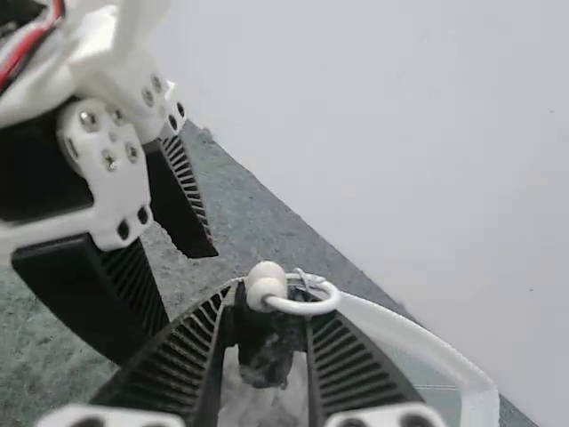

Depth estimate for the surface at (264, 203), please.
57.1 centimetres
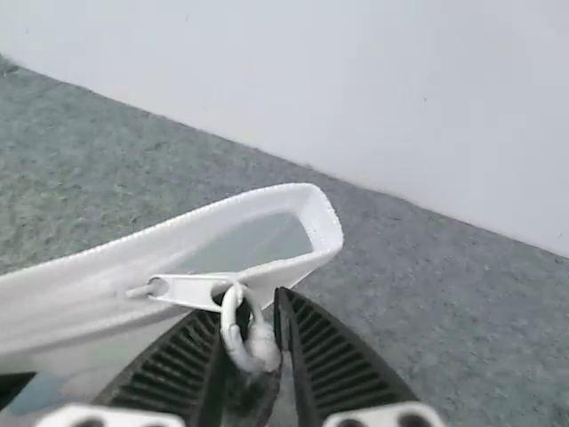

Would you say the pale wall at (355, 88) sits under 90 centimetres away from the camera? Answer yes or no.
yes
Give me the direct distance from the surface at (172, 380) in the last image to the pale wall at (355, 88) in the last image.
39.9 centimetres
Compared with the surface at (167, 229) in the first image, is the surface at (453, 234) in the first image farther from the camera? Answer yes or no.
yes
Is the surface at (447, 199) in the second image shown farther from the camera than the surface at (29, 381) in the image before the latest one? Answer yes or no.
yes
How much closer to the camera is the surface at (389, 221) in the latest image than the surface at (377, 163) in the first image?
10.5 centimetres
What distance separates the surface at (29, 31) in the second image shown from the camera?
49.0 centimetres
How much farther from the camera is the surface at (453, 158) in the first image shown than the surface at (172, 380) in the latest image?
40.9 centimetres
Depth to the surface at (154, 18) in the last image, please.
45.2 centimetres
